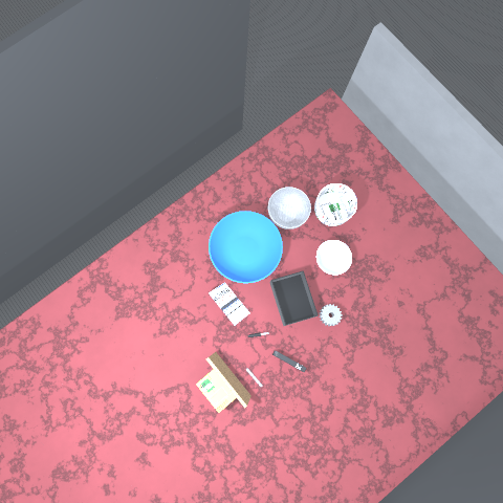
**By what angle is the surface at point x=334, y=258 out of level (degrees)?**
1

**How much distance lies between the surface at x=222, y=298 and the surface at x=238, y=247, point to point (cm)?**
12.0

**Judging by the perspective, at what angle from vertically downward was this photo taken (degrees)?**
12

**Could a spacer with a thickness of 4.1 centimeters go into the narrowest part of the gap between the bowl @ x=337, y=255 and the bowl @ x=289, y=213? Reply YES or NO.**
YES

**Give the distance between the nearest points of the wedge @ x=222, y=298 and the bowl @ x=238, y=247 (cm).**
2.7

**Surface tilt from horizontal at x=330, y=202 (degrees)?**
0

